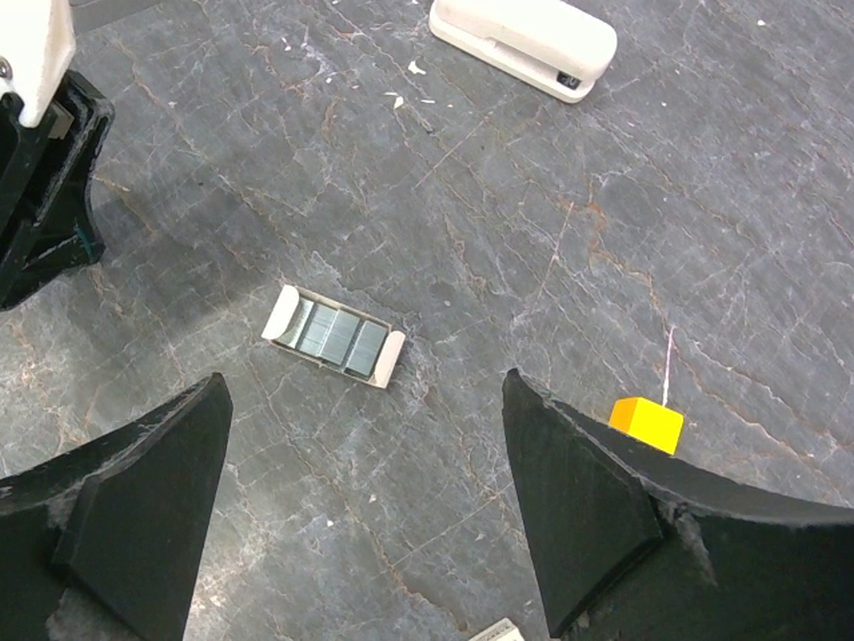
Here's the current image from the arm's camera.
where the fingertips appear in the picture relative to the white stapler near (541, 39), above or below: below
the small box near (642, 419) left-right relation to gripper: right
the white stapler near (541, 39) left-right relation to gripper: right
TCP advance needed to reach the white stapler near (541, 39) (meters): 0.235
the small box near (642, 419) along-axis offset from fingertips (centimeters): 6.1
